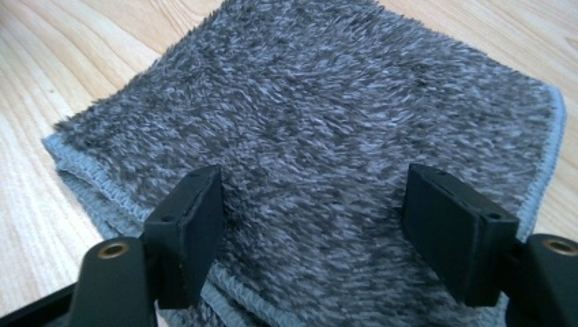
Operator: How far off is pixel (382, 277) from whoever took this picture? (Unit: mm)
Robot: around 86 millimeters
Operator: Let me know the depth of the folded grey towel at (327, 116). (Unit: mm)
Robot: around 112 millimeters
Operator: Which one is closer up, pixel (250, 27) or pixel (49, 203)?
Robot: pixel (49, 203)
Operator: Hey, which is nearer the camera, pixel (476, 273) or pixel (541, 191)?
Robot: pixel (476, 273)
